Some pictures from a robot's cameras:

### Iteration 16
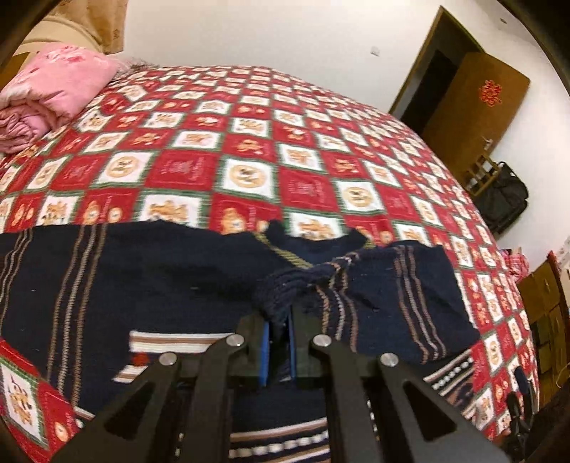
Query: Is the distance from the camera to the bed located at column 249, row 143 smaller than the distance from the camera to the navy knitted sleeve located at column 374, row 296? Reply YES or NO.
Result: NO
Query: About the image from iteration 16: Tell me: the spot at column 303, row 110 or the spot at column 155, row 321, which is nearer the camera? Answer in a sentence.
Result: Between the spot at column 303, row 110 and the spot at column 155, row 321, the one that comes first in depth is the spot at column 155, row 321.

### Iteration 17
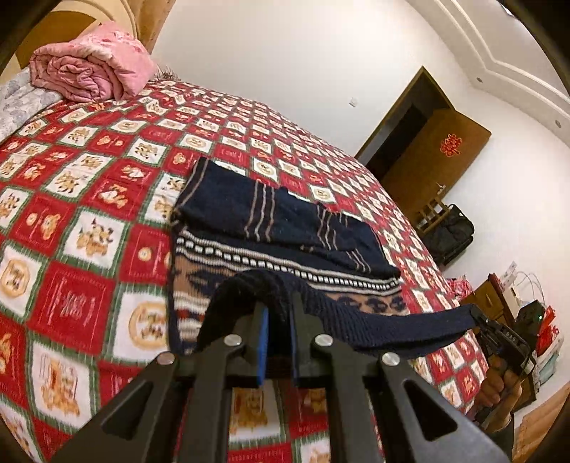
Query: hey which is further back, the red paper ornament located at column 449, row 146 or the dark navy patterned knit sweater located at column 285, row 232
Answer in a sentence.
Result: In this photo, of the red paper ornament located at column 449, row 146 and the dark navy patterned knit sweater located at column 285, row 232, the more distant one is the red paper ornament.
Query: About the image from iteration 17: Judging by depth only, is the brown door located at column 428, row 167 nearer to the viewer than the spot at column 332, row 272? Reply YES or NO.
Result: NO

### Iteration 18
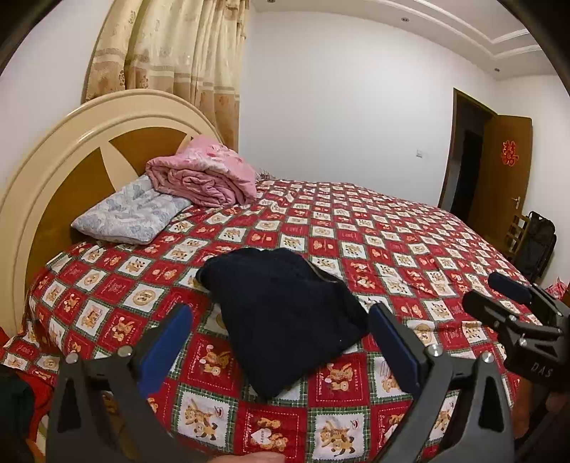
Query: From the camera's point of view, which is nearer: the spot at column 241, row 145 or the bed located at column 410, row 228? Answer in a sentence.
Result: Comparing how far the spot at column 241, row 145 and the bed located at column 410, row 228 are from the camera, the nearer is the bed located at column 410, row 228.
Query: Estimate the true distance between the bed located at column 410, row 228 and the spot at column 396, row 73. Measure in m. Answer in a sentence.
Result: The distance from the bed located at column 410, row 228 to the spot at column 396, row 73 is 2.044m.
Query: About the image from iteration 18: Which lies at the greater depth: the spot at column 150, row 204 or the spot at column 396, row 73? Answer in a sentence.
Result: Between the spot at column 150, row 204 and the spot at column 396, row 73, the one lying at greater depth is the spot at column 396, row 73.
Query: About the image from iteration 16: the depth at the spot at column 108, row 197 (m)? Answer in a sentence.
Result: The camera depth at the spot at column 108, row 197 is 0.215m.
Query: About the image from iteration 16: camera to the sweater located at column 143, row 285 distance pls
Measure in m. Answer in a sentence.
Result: The sweater located at column 143, row 285 sits 0.168m from the camera.
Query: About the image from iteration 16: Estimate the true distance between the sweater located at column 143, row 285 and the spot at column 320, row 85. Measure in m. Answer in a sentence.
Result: Going straight from the sweater located at column 143, row 285 to the spot at column 320, row 85 covers 2.034m.
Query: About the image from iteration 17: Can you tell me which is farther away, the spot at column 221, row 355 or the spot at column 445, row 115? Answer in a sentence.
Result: Comparing how far the spot at column 221, row 355 and the spot at column 445, row 115 are from the camera, the farther is the spot at column 445, row 115.
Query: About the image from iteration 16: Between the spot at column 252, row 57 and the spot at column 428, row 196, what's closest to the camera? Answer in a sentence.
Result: Looking at the spot at column 252, row 57 and the spot at column 428, row 196, the camera sits closer to the spot at column 428, row 196.
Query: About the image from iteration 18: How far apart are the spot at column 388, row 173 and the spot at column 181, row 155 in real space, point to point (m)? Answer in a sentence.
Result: The distance from the spot at column 388, row 173 to the spot at column 181, row 155 is 2.125m.
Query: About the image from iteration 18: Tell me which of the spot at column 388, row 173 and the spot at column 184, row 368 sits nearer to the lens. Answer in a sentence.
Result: When the spot at column 388, row 173 and the spot at column 184, row 368 are compared by distance to the camera, the closer is the spot at column 184, row 368.
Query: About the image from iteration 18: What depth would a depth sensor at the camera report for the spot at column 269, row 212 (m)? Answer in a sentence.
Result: The range from the camera to the spot at column 269, row 212 is 0.869m.
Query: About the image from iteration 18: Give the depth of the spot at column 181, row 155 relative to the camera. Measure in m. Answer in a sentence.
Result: The spot at column 181, row 155 is at a depth of 0.878m.
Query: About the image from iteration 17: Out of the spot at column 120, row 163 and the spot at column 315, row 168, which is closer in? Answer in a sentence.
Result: Of the spot at column 120, row 163 and the spot at column 315, row 168, the lower depth value goes to the spot at column 120, row 163.
